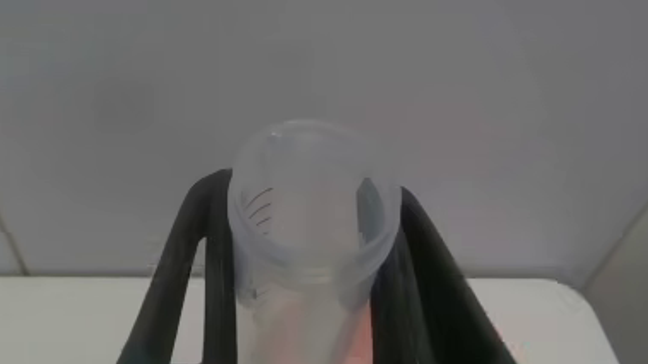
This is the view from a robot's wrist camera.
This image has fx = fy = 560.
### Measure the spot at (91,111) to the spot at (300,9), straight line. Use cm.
11.6

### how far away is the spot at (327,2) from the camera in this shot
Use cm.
24.7

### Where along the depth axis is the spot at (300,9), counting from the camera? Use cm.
24.7

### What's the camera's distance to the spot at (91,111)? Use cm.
27.2

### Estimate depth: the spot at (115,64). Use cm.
25.5

